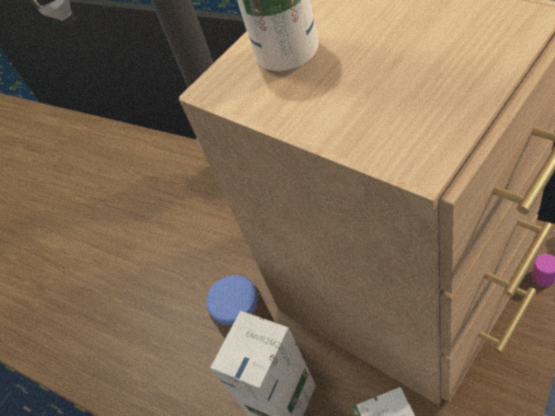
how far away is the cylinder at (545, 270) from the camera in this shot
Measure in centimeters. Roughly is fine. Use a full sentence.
The depth at the cylinder at (545, 270) is 83 cm.
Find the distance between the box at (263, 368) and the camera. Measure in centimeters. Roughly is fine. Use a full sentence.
The box at (263, 368) has a depth from the camera of 67 cm.
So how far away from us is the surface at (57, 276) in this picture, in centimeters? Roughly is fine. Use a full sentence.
The depth at the surface at (57, 276) is 108 cm.
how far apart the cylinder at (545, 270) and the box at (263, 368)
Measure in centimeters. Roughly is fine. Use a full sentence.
From the cylinder at (545, 270) to the box at (263, 368) it is 44 cm.
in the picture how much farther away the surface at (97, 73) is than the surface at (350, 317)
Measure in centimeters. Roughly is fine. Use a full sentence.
Behind the surface at (350, 317), at a greater camera distance, sits the surface at (97, 73), by 99 cm.
